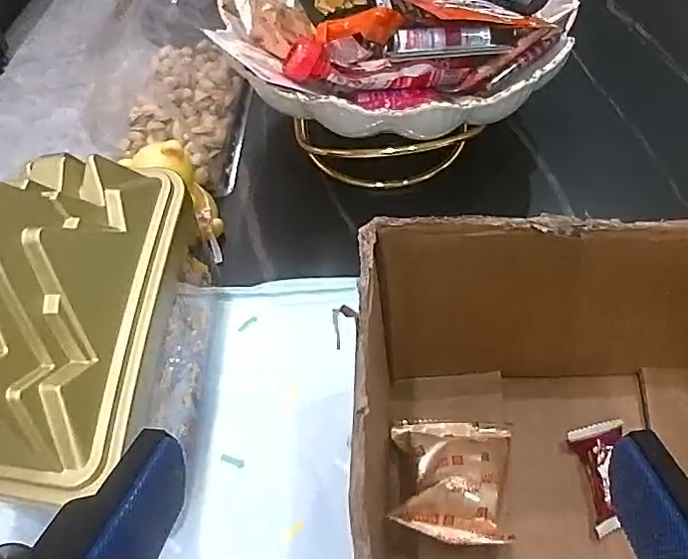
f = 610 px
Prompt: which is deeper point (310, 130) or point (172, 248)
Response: point (310, 130)

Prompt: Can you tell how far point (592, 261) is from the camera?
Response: 26.2 cm

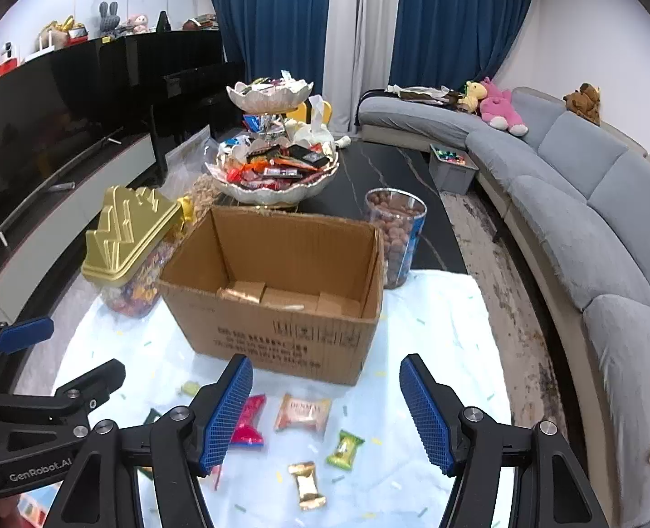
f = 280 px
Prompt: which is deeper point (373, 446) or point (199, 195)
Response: point (199, 195)

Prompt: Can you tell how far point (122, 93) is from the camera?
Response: 116.8 cm

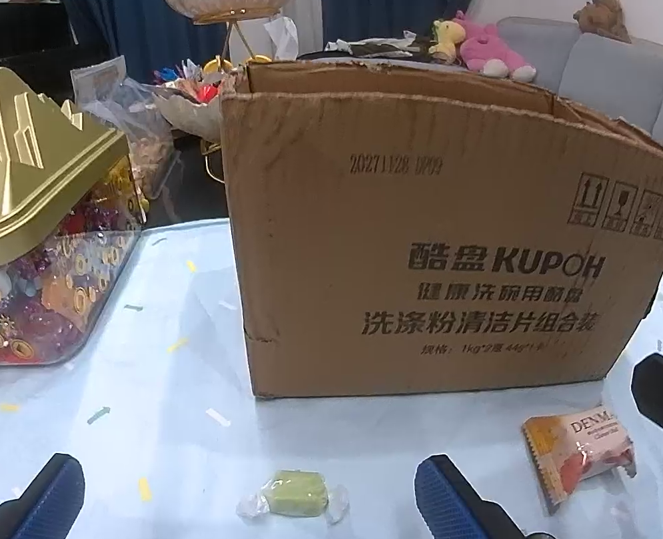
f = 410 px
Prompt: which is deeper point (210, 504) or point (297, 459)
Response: point (297, 459)

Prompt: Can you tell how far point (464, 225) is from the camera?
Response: 15.4 cm

